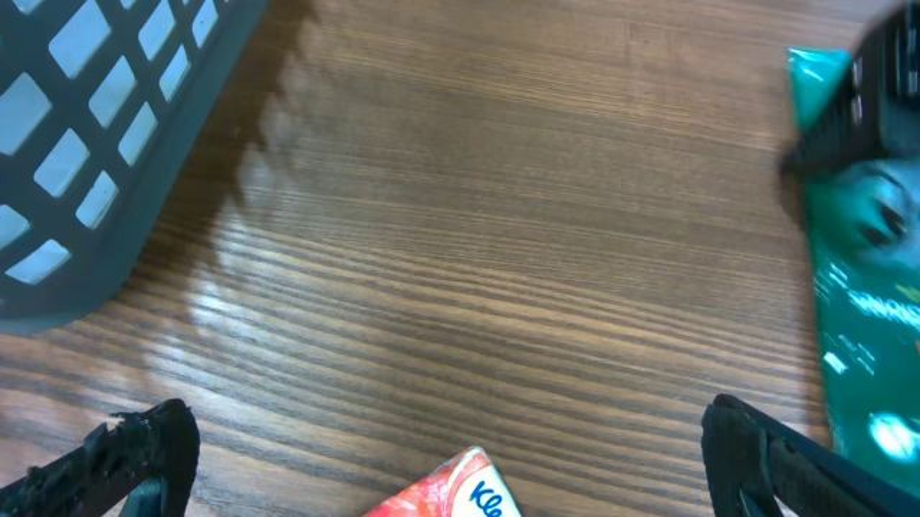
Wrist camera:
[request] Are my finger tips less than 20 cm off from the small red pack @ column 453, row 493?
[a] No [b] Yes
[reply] b
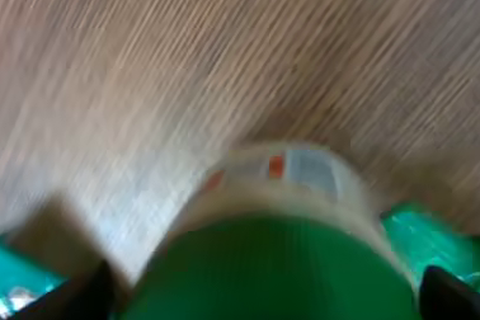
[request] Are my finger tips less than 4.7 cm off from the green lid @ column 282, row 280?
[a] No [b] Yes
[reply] b
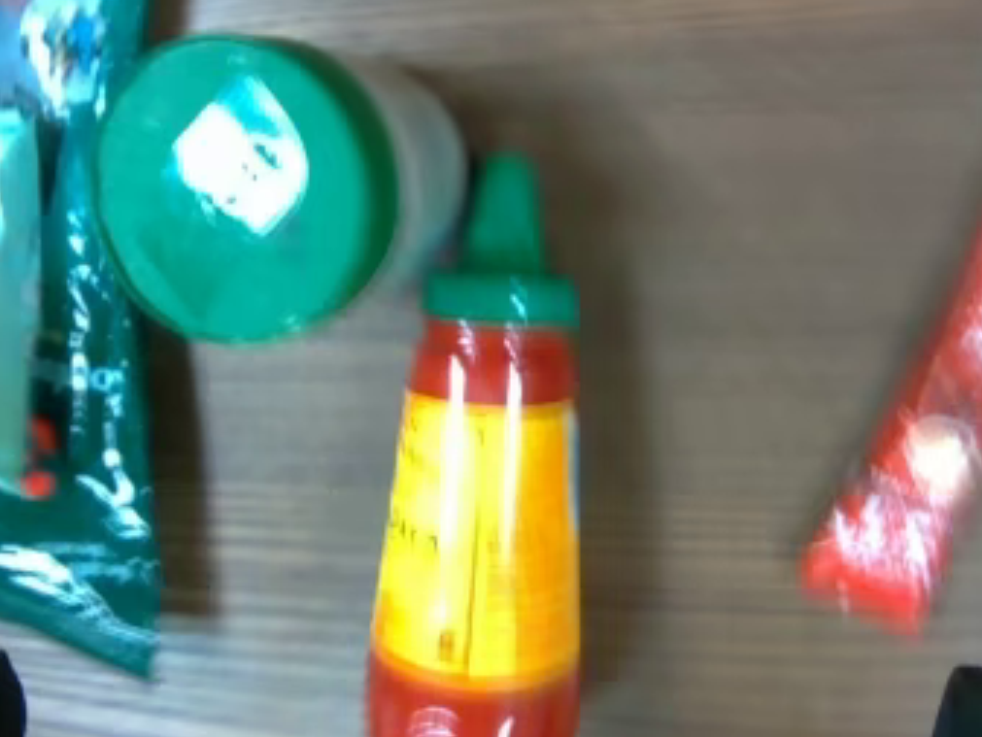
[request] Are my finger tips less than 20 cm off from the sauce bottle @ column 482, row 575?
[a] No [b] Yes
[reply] b
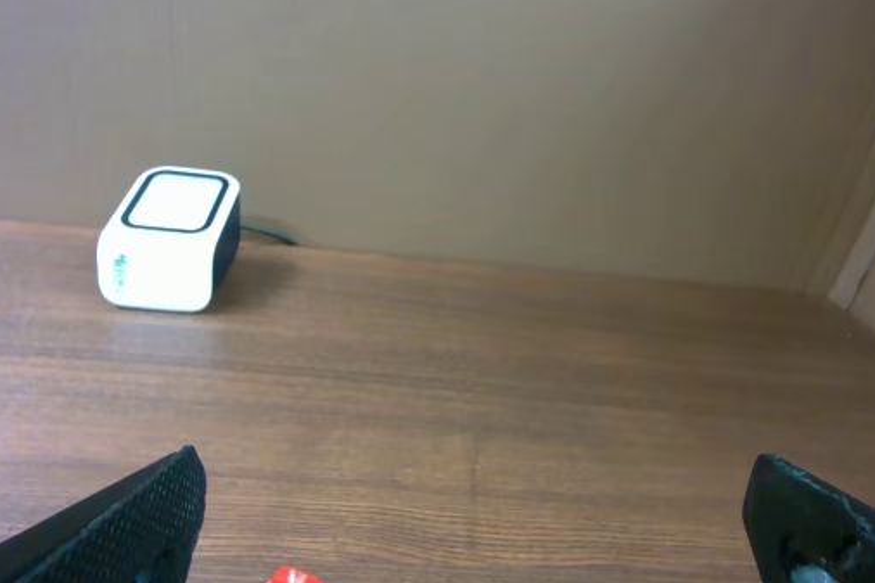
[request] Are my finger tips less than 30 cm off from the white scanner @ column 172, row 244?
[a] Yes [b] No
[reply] b
